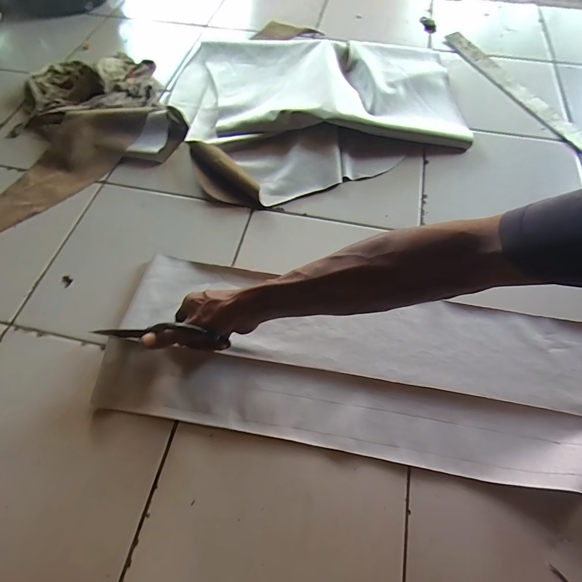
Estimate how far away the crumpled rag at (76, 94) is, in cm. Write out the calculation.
Edge pixels: (19, 106), (159, 82)
Physical span ≈ 32.2 cm
Span in pixels = sqrt((159 - 19)^2 + (106 - 82)^2) = 142 px
Focal length ≈ 320 px
Distance from the camera = focal length * physical span / span in pixels = 320 * 32.2 / 142 = 72.6 cm
